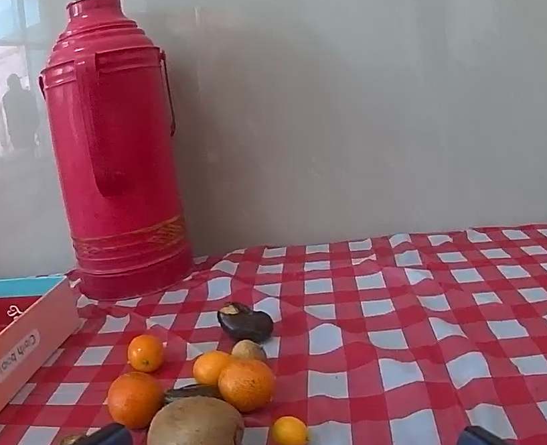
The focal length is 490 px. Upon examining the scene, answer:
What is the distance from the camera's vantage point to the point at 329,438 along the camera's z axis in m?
0.293

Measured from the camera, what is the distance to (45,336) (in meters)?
0.440

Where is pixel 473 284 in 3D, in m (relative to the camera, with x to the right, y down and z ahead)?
(0.210, 0.060, 0.491)

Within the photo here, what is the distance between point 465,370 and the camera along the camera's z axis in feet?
1.114

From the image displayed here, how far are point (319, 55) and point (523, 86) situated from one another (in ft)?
0.937

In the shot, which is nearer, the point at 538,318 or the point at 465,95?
the point at 538,318

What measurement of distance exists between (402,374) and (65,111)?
1.442ft

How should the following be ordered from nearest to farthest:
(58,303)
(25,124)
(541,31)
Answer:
1. (58,303)
2. (541,31)
3. (25,124)

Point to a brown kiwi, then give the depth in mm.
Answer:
(195, 437), 260 mm

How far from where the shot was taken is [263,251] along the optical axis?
663 mm

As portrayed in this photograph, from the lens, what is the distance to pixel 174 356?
423 mm

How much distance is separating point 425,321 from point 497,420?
5.70 inches

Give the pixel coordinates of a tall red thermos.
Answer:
[122,152]

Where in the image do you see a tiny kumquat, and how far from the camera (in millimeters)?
(289, 431), 283 millimeters

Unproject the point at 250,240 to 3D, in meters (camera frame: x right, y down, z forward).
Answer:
(-0.033, 0.025, 0.703)

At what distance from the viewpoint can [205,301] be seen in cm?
53.1

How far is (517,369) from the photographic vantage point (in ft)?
1.086

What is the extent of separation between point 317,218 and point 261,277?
155mm

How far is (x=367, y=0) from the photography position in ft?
2.013

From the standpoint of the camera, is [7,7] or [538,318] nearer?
[538,318]
